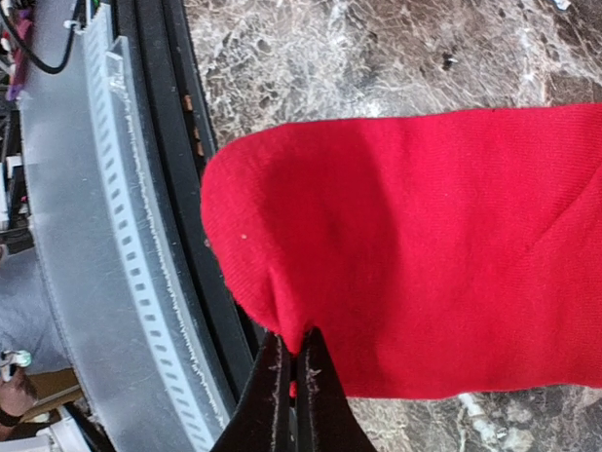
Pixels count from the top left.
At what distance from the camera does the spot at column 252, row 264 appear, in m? 0.070 meters.
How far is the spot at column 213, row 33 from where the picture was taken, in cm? 12.9 centimeters.
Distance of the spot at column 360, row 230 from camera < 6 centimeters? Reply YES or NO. NO.
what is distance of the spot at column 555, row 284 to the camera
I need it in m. 0.064 meters.
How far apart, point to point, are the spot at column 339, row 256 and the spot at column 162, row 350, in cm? 17.5 centimeters.
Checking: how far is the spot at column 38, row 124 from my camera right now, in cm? 33.6 centimeters.
